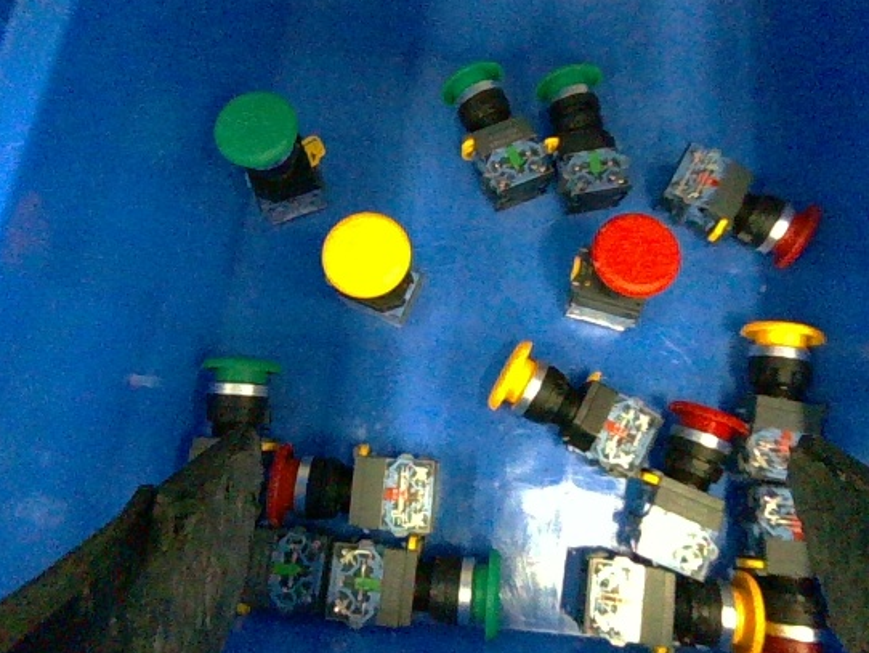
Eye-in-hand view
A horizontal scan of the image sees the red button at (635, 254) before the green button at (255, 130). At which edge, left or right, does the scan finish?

left

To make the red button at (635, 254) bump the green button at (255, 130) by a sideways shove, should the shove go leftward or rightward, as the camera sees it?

leftward

